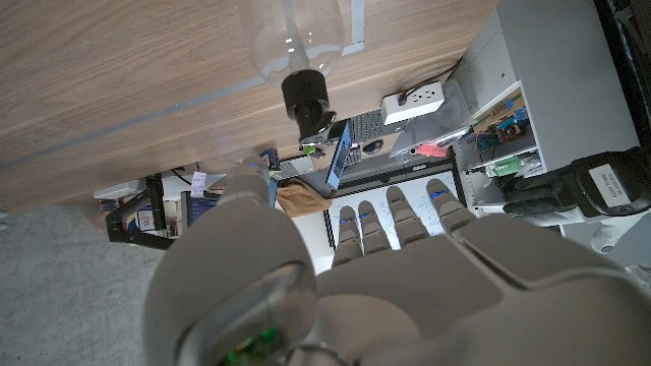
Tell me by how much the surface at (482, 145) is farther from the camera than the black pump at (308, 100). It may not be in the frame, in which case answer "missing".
~1848 millimetres
